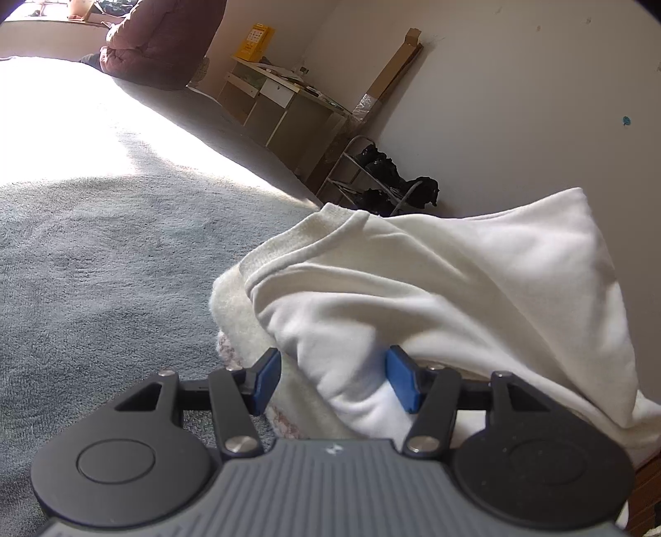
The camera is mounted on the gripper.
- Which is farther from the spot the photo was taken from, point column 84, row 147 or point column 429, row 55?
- point column 429, row 55
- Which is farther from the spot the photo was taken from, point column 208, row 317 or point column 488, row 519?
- point column 208, row 317
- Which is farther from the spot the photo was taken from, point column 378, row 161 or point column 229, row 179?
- point column 378, row 161
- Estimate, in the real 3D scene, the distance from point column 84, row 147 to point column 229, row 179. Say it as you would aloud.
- twenty-five centimetres
